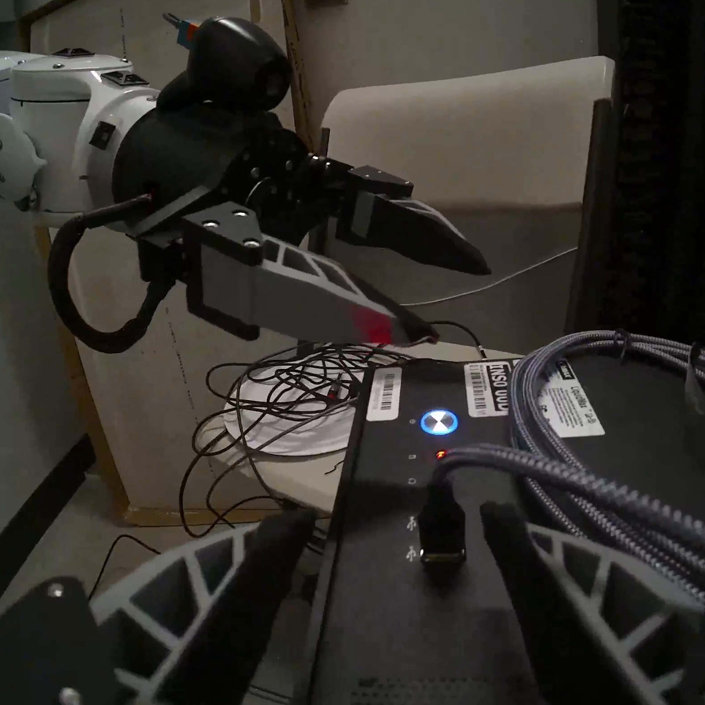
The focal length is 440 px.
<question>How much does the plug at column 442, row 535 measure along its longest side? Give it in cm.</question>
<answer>3 centimetres</answer>
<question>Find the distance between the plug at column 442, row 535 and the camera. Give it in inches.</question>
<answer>6 inches</answer>
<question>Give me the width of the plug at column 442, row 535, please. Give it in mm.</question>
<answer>17 millimetres</answer>
